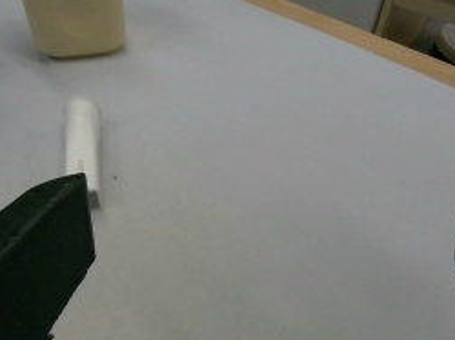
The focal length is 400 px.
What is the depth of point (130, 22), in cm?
43.9
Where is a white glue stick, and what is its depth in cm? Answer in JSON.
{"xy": [80, 111], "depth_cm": 27.2}
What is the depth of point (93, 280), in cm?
20.6
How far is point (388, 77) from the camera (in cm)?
38.8
